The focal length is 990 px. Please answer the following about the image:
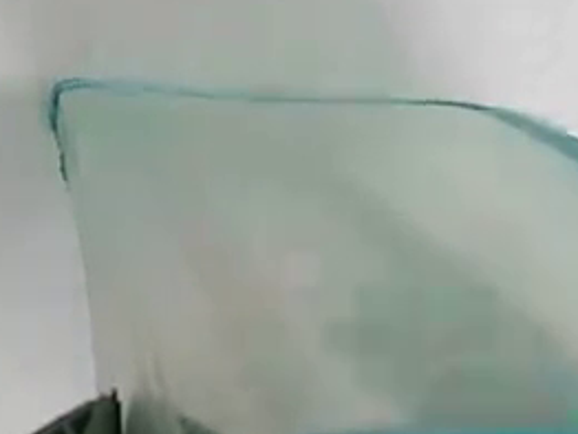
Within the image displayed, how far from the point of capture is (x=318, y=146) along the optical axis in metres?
0.291

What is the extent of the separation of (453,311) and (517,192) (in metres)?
0.042

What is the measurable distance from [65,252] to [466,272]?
119 millimetres

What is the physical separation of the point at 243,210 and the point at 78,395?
76mm

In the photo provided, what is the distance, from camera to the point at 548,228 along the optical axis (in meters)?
0.297

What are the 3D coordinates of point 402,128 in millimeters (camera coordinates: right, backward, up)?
(34, -309, 27)

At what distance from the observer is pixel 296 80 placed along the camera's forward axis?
0.323m

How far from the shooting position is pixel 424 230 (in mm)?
291

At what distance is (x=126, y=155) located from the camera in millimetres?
289

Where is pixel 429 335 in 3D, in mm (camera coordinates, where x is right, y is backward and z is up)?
(39, -284, -33)

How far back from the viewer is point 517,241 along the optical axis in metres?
0.295

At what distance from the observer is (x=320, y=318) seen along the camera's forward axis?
27.8cm

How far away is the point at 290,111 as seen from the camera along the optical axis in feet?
1.009

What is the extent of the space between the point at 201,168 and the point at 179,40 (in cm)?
5.8

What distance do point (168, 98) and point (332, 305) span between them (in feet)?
0.275

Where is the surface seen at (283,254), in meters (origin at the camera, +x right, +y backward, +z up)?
(-0.002, -0.280, -0.011)

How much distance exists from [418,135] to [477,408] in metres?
0.083

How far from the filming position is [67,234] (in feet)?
0.982

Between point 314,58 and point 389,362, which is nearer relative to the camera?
point 389,362

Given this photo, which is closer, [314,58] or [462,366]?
[462,366]
